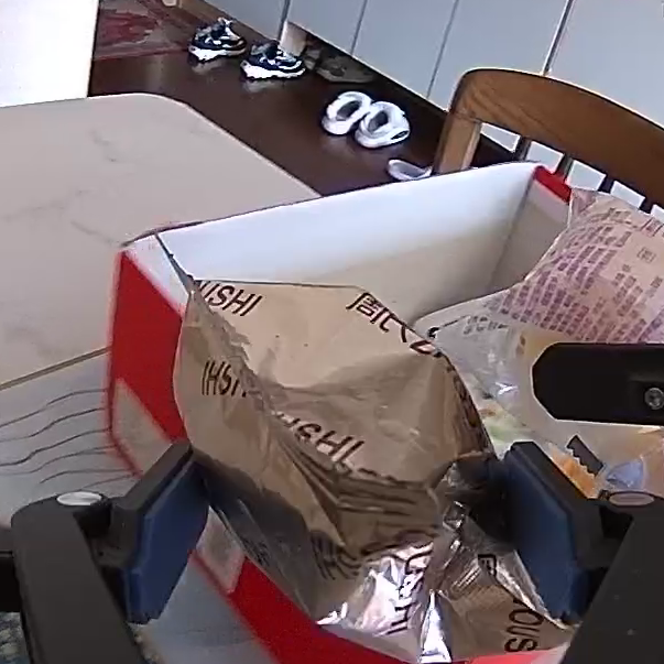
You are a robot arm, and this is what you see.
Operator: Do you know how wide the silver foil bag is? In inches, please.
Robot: 1.8 inches.
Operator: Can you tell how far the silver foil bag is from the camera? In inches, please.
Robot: 4.6 inches.
